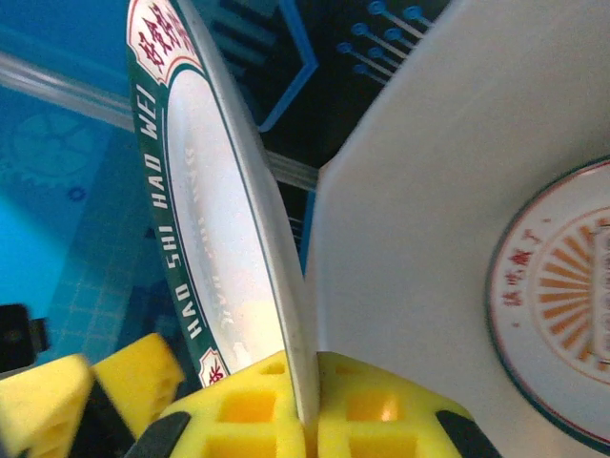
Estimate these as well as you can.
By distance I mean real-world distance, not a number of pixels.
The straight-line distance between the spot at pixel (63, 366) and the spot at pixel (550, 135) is 0.314 metres.
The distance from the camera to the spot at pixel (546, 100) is 0.230 metres.
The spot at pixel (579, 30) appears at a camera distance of 0.192 metres.
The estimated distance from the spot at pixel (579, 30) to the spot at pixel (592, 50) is 0.016 metres.
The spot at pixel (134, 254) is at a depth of 0.659 metres.
